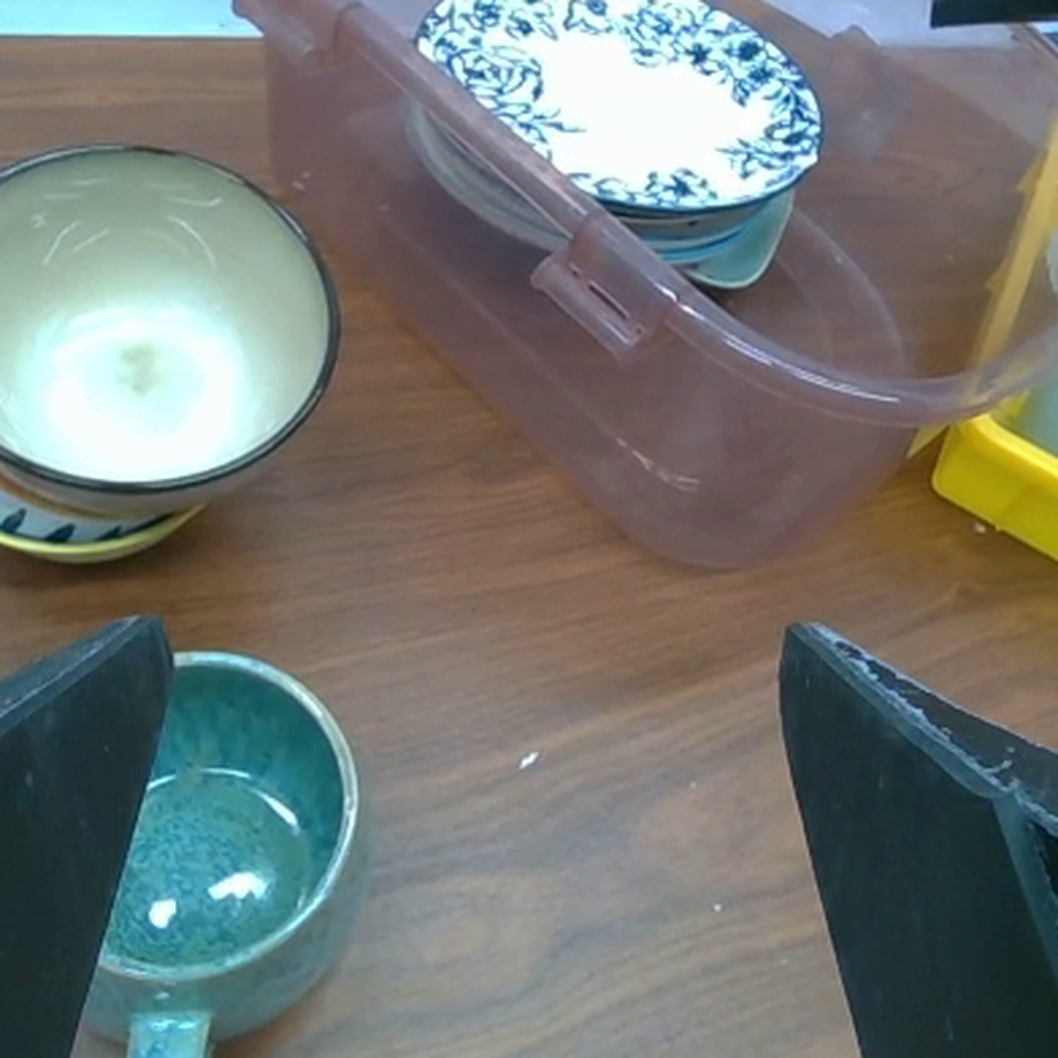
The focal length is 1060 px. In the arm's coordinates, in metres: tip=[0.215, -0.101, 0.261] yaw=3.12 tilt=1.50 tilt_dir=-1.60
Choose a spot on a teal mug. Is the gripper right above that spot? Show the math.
Teal mug: at (244, 878)
Spot straight below the gripper: (341, 1006)
Error right in the picture ≈ -0.037 m
Error up in the picture ≈ 0.036 m
Picture right, in the arm's axes = (cos(yaw), sin(yaw)) = (cos(3.12), sin(3.12)) = (-1.000, 0.022)
Picture up, in the arm's axes = (-sin(yaw), cos(yaw)) = (-0.022, -1.000)
Move = error right × picture right + error up × picture up = -0.037 × (-1.000, 0.022) + 0.036 × (-0.022, -1.000) = (0.036, -0.037) m
Target = tip + move = (0.215, -0.101) + (0.036, -0.037) = (0.251, -0.138) m
Length of the move = √(0.036² + (-0.037)²) = 0.052 m
Lined up (within 0.02 m)? 0.052 ≥ 0.02, so no
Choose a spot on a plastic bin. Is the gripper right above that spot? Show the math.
Plastic bin: at (723, 423)
Spot straight below the gripper: (341, 1006)
Error right in the picture ≈ 0.109 m
Error up in the picture ≈ 0.171 m
Picture right, in the arm's axes = (cos(yaw), sin(yaw)) = (cos(3.12), sin(3.12)) = (-1.000, 0.022)
Picture up, in the arm's axes = (-sin(yaw), cos(yaw)) = (-0.022, -1.000)
Move = error right × picture right + error up × picture up = 0.109 × (-1.000, 0.022) + 0.171 × (-0.022, -1.000) = (-0.113, -0.169) m
Target = tip + move = (0.215, -0.101) + (-0.113, -0.169) = (0.102, -0.270) m
Length of the move = √((-0.113)² + (-0.169)²) = 0.203 m
Lined up (within 0.02 m)? 0.203 ≥ 0.02, so no
